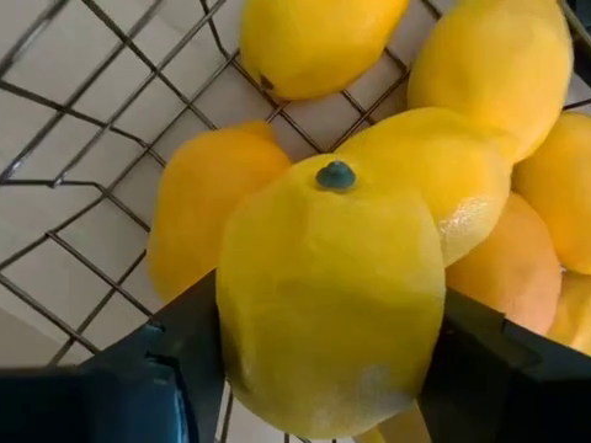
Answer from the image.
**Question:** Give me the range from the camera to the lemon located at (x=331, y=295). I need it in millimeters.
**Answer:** About 73 mm

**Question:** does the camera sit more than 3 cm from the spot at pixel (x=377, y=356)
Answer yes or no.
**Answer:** Yes

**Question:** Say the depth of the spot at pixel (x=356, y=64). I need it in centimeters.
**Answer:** About 14.2 cm

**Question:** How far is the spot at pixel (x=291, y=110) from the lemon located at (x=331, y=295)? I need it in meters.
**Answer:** About 0.123 m

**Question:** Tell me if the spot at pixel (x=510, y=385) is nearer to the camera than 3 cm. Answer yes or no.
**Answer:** No

